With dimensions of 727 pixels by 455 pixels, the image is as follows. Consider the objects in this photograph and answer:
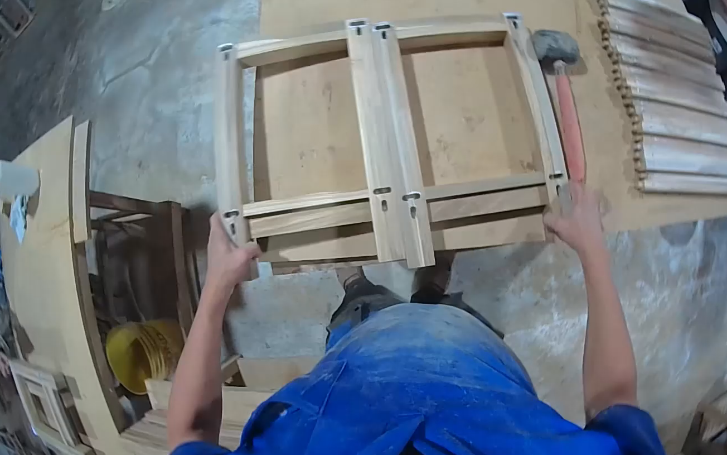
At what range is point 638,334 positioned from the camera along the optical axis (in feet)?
4.096

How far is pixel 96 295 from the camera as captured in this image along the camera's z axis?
133.7 cm

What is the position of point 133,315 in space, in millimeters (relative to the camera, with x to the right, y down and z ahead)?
(-1215, 465, 1465)

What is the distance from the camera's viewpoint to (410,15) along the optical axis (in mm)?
605

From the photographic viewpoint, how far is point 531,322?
1.321m

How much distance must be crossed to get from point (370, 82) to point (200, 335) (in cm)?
49.2

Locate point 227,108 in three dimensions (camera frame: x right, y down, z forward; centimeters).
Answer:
(-24.9, -21.1, 55.9)

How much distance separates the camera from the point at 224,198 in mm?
550

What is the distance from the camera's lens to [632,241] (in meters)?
1.272

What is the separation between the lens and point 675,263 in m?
1.214

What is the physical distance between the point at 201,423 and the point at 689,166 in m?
1.016

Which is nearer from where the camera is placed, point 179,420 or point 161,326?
point 179,420

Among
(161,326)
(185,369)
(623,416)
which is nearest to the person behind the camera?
(623,416)

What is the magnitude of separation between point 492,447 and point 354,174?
494 mm

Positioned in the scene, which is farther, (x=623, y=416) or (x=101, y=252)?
(x=101, y=252)

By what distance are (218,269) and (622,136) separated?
0.804m

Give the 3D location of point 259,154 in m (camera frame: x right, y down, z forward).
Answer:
(-0.200, -0.138, 0.628)

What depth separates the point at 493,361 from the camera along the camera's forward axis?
1.126 ft

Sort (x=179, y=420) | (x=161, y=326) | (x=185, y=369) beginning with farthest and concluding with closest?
(x=161, y=326), (x=185, y=369), (x=179, y=420)

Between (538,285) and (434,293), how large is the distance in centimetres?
46.6

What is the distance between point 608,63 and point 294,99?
686 millimetres

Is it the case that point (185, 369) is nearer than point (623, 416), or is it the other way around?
point (623, 416)

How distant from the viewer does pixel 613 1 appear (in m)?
0.513
